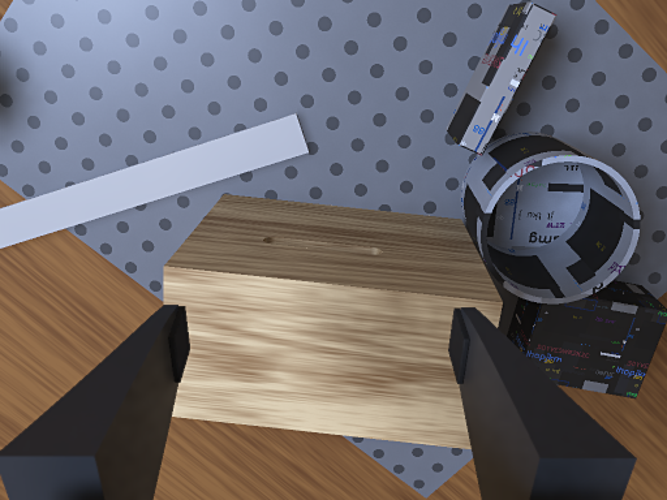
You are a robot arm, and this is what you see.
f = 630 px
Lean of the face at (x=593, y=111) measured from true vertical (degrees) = 90
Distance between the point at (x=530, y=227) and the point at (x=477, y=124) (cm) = 8.8
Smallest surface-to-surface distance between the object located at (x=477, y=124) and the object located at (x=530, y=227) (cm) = 1.0
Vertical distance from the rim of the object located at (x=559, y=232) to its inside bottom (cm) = 6.6
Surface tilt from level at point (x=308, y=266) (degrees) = 90
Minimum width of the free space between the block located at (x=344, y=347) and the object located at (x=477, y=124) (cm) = 4.6
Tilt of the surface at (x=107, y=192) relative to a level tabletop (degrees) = 0
